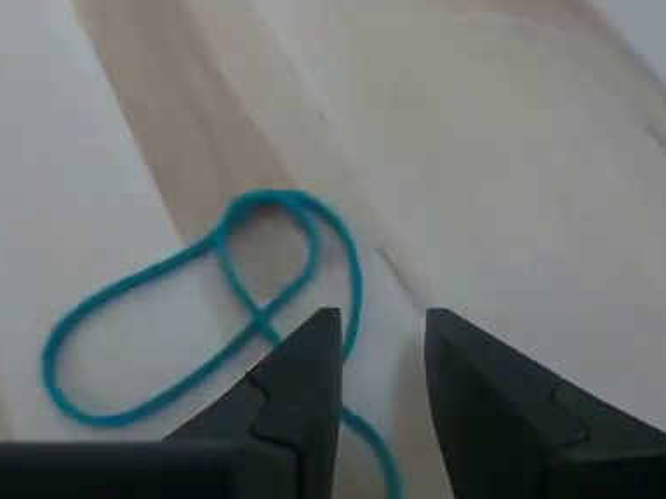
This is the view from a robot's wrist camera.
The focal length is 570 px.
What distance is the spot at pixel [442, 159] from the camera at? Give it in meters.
About 0.137 meters from the camera.

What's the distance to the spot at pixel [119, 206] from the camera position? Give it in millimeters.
Close to 129 millimeters.

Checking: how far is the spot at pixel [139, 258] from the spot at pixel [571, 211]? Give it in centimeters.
Approximately 10.0 centimeters.

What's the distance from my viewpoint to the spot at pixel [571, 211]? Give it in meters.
That's 0.133 meters.

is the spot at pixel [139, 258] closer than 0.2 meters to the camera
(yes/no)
Yes

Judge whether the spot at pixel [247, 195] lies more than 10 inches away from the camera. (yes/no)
No

